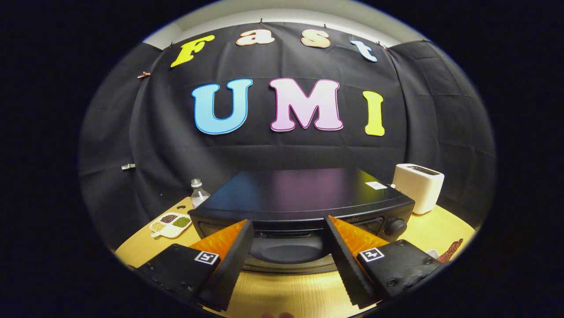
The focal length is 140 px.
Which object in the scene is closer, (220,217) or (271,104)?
(220,217)

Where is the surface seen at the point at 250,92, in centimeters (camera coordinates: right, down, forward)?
(-17.2, -39.5, 59.7)

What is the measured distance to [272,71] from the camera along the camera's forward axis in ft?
1.931

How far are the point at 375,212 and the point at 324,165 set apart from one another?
0.554m

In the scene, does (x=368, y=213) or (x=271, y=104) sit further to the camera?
(x=271, y=104)

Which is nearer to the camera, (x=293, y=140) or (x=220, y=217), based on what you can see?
(x=220, y=217)

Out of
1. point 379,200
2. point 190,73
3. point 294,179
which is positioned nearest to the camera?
point 379,200

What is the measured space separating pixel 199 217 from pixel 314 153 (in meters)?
0.595

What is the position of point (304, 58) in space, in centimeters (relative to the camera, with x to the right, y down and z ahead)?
(10.2, -68.7, 58.9)

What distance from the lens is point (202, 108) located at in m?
0.577

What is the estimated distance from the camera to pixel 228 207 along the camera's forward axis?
18.1 centimetres

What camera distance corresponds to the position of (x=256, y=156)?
2.148ft

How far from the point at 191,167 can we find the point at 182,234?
41.5 centimetres

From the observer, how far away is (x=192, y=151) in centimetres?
60.7

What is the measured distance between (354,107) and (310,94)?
0.839ft

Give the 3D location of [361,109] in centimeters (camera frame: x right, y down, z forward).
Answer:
(41.6, -35.0, 66.8)

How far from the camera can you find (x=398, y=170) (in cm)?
45.1

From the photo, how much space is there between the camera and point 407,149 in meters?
0.746

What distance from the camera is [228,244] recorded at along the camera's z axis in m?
0.090

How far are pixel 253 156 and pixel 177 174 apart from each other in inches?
17.31

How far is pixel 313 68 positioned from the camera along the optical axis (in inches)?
23.88

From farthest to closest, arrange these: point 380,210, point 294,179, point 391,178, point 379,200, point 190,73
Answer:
1. point 391,178
2. point 190,73
3. point 294,179
4. point 379,200
5. point 380,210

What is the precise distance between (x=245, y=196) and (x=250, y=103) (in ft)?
1.840
